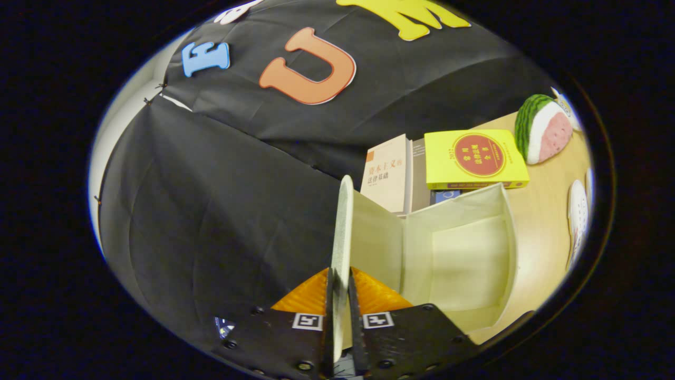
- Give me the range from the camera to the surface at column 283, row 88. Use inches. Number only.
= 17.7
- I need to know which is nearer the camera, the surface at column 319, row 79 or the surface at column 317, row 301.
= surface at column 317, row 301
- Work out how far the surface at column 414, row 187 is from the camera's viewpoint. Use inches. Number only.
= 17.0
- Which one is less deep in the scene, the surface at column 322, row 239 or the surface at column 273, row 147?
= surface at column 273, row 147
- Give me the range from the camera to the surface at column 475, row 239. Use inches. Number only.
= 11.3
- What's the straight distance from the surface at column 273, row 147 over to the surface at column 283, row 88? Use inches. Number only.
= 13.1
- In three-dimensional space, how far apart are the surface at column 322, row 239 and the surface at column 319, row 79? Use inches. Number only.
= 31.4
